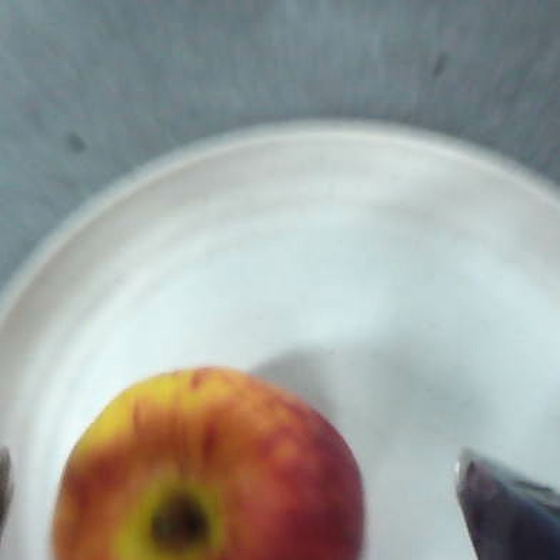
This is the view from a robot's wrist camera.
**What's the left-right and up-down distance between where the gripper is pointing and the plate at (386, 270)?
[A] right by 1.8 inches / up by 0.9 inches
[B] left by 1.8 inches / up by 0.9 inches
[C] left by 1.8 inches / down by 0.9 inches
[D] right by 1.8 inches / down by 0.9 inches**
[A] right by 1.8 inches / up by 0.9 inches

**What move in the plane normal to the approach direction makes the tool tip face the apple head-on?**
left by 0.2 inches / down by 0.1 inches

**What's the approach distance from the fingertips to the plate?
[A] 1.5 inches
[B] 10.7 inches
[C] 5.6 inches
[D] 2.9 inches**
[D] 2.9 inches

